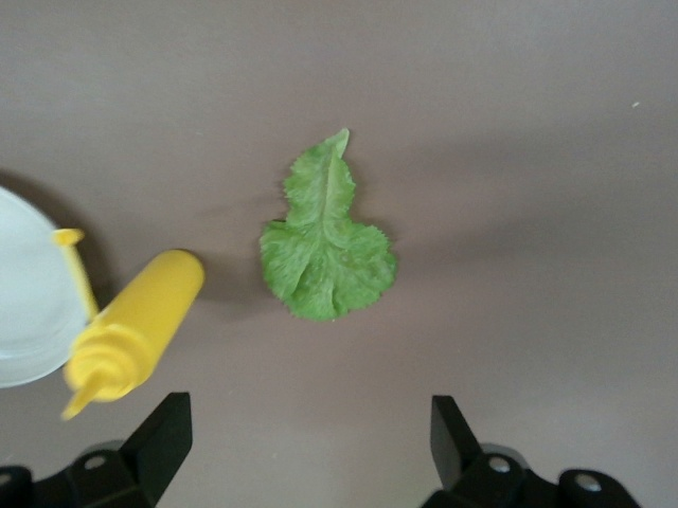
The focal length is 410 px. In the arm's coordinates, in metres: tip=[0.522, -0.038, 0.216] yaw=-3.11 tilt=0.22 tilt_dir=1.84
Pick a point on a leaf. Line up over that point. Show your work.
Leaf: at (331, 265)
Spot straight below the gripper: (314, 252)
Gap right in the image ≈ 0.015 m
Gap up in the image ≈ -0.012 m
Image right, in the arm's axes = (cos(yaw), sin(yaw)) = (cos(-3.11), sin(-3.11)) = (-1.000, -0.032)
Image up, in the arm's axes = (-sin(yaw), cos(yaw)) = (0.032, -1.000)
Move = gap right * image right + gap up * image up = 0.015 * (-1.000, -0.032) + (-0.012) * (0.032, -1.000) = (-0.015, 0.012) m
New position = tip + move = (0.522, -0.038) + (-0.015, 0.012) = (0.507, -0.026) m
Distance to move = sqrt((-0.015)^2 + 0.012^2) = 0.019 m
Lined up before the move (within 0.02 m)? 0.019 < 0.02, so yes
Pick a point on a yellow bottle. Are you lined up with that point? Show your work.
Yellow bottle: at (117, 354)
Spot straight below the gripper: (314, 252)
Gap right in the image ≈ -0.112 m
Gap up in the image ≈ -0.015 m
Image right, in the arm's axes = (cos(yaw), sin(yaw)) = (cos(-3.11), sin(-3.11)) = (-1.000, -0.032)
Image up, in the arm's axes = (-sin(yaw), cos(yaw)) = (0.032, -1.000)
Move = gap right * image right + gap up * image up = -0.112 * (-1.000, -0.032) + (-0.015) * (0.032, -1.000) = (0.112, 0.019) m
New position = tip + move = (0.522, -0.038) + (0.112, 0.019) = (0.634, -0.019) m
Distance to move = sqrt(0.112^2 + 0.019^2) = 0.114 m
Lined up (within 0.02 m)? 0.114 >= 0.02, so no
